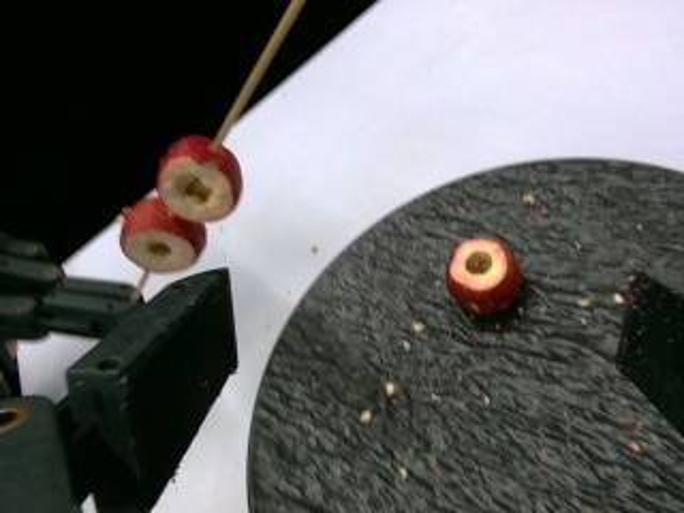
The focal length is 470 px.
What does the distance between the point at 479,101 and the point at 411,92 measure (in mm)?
71

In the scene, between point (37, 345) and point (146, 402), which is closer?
point (146, 402)

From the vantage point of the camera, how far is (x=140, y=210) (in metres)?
0.186

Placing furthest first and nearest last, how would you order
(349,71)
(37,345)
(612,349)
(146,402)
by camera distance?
(349,71), (37,345), (612,349), (146,402)

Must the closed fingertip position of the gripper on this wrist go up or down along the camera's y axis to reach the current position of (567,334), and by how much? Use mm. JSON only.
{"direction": "down", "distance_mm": 20}

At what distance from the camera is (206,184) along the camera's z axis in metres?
0.171

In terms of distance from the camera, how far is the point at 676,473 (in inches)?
4.77

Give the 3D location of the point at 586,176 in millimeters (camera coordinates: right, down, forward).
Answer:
(105, -35, 191)

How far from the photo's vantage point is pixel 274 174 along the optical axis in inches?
15.06

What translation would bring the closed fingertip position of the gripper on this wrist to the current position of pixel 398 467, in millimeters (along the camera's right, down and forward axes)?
(2, 67, 54)

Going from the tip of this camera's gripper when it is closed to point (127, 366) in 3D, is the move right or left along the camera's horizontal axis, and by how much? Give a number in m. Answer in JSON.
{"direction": "left", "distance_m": 0.048}

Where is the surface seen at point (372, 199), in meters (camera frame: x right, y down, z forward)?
(0.020, -0.036, 0.293)

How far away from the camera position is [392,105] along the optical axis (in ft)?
1.185

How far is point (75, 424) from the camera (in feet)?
0.220

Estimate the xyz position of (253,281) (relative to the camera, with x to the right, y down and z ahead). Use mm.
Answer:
(-56, 16, 301)

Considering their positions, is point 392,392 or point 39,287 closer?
point 392,392

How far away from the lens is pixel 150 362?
70 mm

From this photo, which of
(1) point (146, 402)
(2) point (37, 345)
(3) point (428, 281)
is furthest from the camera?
(2) point (37, 345)

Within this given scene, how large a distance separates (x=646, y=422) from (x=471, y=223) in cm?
10.9

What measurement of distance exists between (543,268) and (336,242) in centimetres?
13.3

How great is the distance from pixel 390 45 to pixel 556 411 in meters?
0.386

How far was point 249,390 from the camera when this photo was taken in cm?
24.1

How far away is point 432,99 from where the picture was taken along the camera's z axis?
0.337 m

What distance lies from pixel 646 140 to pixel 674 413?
0.187m

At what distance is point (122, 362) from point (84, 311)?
0.180m

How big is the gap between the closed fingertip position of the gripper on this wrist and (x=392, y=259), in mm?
114

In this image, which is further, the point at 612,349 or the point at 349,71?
the point at 349,71
